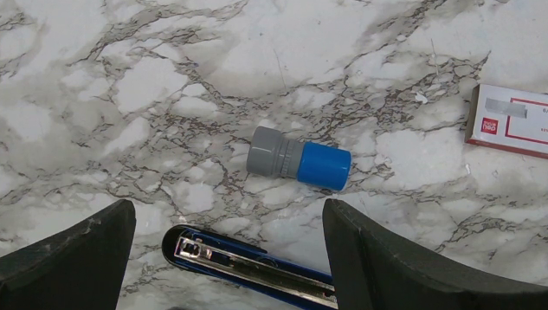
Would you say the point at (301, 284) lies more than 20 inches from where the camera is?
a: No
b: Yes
a

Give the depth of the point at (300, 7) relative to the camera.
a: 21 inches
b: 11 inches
b

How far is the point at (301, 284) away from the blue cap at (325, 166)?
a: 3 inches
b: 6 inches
a

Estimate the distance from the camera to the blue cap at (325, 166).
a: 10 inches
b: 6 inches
a

